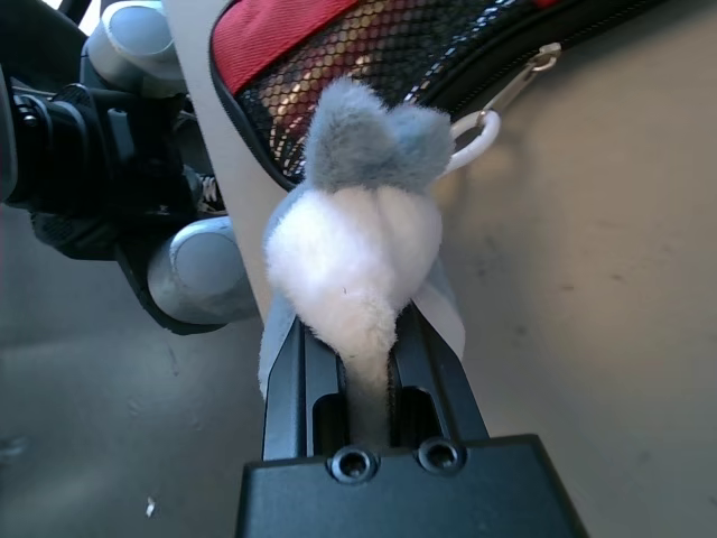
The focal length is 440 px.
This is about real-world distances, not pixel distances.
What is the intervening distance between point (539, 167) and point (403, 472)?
145 mm

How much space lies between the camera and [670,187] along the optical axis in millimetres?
150

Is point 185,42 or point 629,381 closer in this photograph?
point 629,381

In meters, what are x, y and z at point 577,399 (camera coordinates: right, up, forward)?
(0.087, -0.050, 0.168)

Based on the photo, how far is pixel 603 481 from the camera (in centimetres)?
16.8

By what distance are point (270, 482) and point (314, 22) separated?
18.4 centimetres

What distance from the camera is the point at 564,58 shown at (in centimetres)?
16.3

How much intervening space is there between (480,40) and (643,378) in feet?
0.445

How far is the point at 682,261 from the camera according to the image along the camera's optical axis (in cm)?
14.8

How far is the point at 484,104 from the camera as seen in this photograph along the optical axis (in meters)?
0.175

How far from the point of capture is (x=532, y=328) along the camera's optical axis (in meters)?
0.175

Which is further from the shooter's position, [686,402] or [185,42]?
[185,42]

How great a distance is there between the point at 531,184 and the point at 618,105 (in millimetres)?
39

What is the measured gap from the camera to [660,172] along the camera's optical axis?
5.96 inches

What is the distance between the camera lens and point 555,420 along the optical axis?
0.567 feet

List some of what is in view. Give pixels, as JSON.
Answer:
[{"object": "grey-white plush charm", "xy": [353, 224]}]

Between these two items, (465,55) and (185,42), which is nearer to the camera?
(465,55)

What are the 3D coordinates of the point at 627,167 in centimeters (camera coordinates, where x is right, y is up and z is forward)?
(9.9, 3.6, 15.6)
